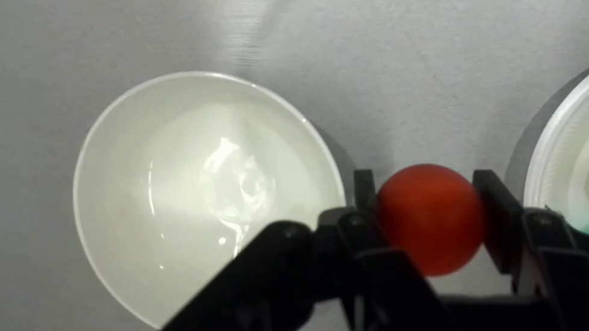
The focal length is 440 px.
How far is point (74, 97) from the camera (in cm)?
35.4
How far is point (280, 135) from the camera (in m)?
0.316
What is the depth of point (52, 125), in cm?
36.1
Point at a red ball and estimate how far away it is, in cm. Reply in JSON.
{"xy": [429, 205], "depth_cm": 14.9}
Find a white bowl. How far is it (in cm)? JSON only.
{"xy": [207, 163], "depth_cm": 33.4}
